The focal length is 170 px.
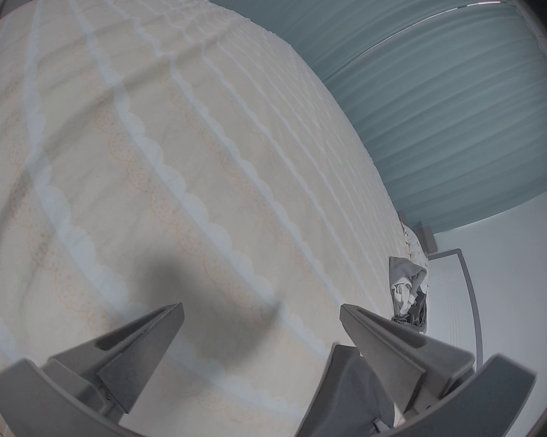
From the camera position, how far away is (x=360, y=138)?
1251mm

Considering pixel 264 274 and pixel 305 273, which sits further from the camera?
pixel 305 273

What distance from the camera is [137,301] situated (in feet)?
0.24

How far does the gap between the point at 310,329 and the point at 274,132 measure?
0.852ft

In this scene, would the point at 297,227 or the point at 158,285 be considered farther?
the point at 297,227

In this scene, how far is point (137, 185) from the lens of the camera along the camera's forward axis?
0.09 metres

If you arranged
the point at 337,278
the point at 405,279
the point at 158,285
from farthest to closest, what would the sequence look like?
the point at 405,279 > the point at 337,278 > the point at 158,285

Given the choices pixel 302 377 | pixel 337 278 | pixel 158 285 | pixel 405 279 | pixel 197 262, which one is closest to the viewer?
pixel 158 285

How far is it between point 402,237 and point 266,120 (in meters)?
1.16

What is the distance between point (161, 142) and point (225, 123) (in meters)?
0.08

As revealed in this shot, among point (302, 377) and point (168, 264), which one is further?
point (302, 377)

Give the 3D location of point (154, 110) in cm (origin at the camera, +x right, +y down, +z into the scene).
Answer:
(-10.3, -9.8, 11.6)

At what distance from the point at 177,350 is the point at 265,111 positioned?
11.77 inches

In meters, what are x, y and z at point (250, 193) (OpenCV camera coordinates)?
(-0.023, -0.024, 0.165)

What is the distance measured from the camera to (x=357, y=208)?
1.301 ft

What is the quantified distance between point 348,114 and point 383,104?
0.29 metres

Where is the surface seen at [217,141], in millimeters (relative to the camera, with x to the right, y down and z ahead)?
(-55, -78, 157)

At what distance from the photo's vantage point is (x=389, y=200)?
3.259 feet

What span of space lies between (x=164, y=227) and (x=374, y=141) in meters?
1.56

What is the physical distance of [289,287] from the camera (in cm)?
16.1

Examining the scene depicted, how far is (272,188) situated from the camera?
19.0 centimetres

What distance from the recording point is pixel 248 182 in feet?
0.55

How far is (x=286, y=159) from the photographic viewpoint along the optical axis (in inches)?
9.12
